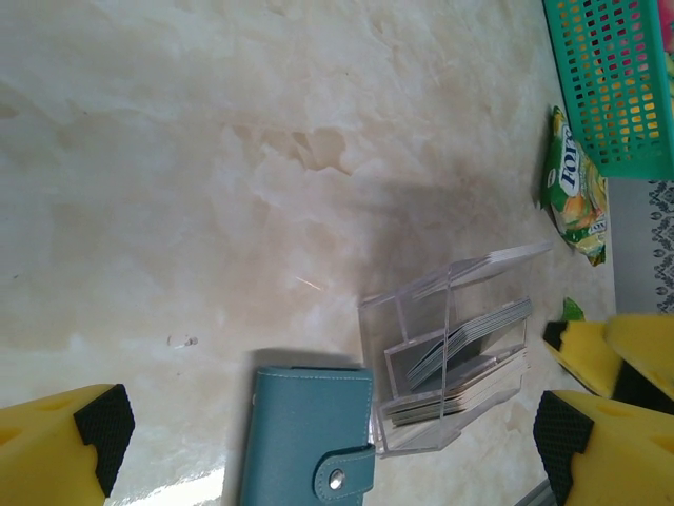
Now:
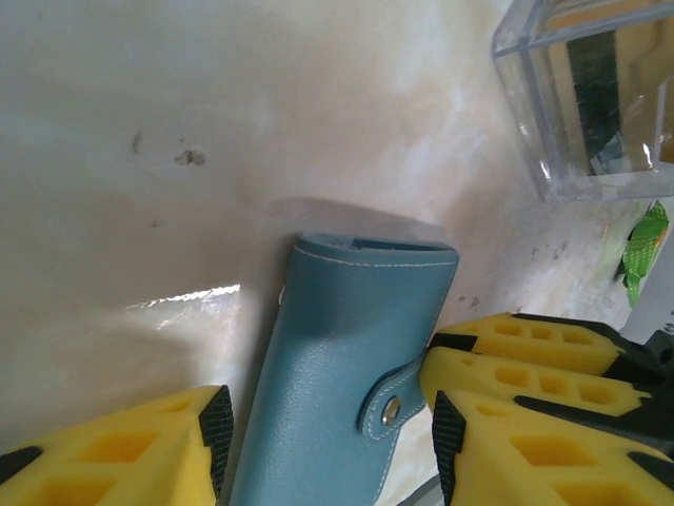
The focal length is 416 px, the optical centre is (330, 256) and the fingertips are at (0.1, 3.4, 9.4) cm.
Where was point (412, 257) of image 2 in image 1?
[332, 374]
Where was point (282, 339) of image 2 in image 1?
[253, 426]
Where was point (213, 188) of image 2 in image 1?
[203, 353]
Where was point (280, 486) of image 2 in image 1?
out of view
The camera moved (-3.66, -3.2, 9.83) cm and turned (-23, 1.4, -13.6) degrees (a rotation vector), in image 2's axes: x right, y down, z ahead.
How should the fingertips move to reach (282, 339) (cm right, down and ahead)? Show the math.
Same point in image 1: (253, 426)
Lens distortion: small
With the camera's turn undone = (253, 426) rotated by (23, -1.4, 13.6) degrees = (231, 230)
Parallax in y = 230 − 339 = -109 px
Pixels from centre = 230 − 256 = -26 px
Depth = (focal length × move down − pixels from centre × move ahead) / parallax = (416 × (-3.2) − (-26) × 9.83) / (-109) = (-1331.2 − (-255.58)) / (-109) = -1075.62 / (-109) = 9.9 cm
Right of the camera = (x − centre x) × depth / focal length = (282 − 330) × 9.9 / 416 = -1.1 cm
Down from the camera = (y − centre y) × depth / focal length = (339 − 256) × 9.9 / 416 = 2.0 cm
Offset = (right, down, depth) − fingertips = (-1.1, 2.0, 9.9) − (0.1, 3.4, 9.4) = (-1.2, -1.4, 0.5) cm
Would closing now pinch that exact spot? maybe
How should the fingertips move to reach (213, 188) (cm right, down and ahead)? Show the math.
Same point in image 1: (203, 353)
Lens distortion: small
With the camera's turn undone = (203, 353) rotated by (23, -1.4, 13.6) degrees = (192, 151)
Parallax in y = 151 − 188 = -37 px
Pixels from centre = 151 − 256 = -105 px
Depth = (focal length × move down − pixels from centre × move ahead) / parallax = (416 × (-3.2) − (-105) × 9.83) / (-37) = (-1331.2 − (-1032.15)) / (-37) = -299.05 / (-37) = 8.1 cm
Right of the camera = (x − centre x) × depth / focal length = (213 − 330) × 8.1 / 416 = -2.3 cm
Down from the camera = (y − centre y) × depth / focal length = (188 − 256) × 8.1 / 416 = -1.3 cm
Offset = (right, down, depth) − fingertips = (-2.3, -1.3, 8.1) − (0.1, 3.4, 9.4) = (-2.4, -4.7, -1.3) cm
Would closing now pinch that exact spot? no
